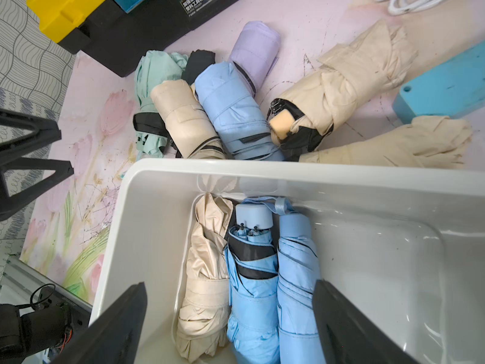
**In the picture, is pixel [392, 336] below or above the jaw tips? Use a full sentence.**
Pixel [392, 336] appears below the jaw tips in the picture.

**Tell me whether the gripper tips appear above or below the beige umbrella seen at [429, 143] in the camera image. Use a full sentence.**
The gripper tips appear below the beige umbrella seen at [429, 143] in the camera image.

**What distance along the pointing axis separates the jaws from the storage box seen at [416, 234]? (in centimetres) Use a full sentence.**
Along the tool axis, the storage box seen at [416, 234] sits beyond the tool tip by 10.0 cm.

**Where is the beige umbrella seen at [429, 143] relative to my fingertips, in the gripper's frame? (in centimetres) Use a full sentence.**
In the gripper's own frame, the offset from the fingertips to the beige umbrella seen at [429, 143] is 17.7 cm right, 3.3 cm up and 11.2 cm forward.

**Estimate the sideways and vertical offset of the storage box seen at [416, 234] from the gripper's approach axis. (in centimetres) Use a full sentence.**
Aligning the claw with the storage box seen at [416, 234] in the gripper frame takes 19.1 cm right and 5.2 cm down.

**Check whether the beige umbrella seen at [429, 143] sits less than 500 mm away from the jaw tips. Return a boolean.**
True

